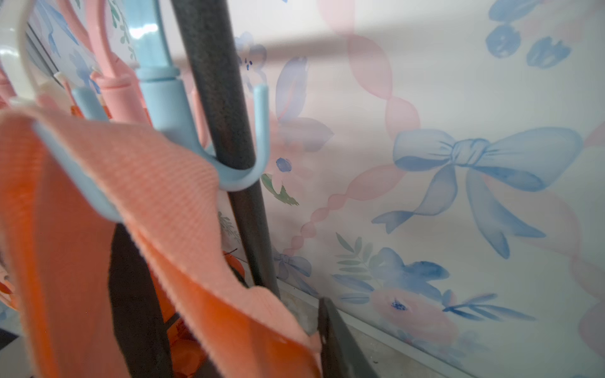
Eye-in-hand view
### Of the spot at 451,154 and the blue hook at 164,108, which lies nearer to the camera?
the blue hook at 164,108

### Estimate, in the real 3D scene, the distance from the spot at 430,316 to the blue hook at 164,108.
about 488 millimeters

### Which of the two, the spot at 410,176 or the spot at 430,316, is further from the camera?
the spot at 430,316

### Quick one: depth of the spot at 432,306?
about 362 millimeters

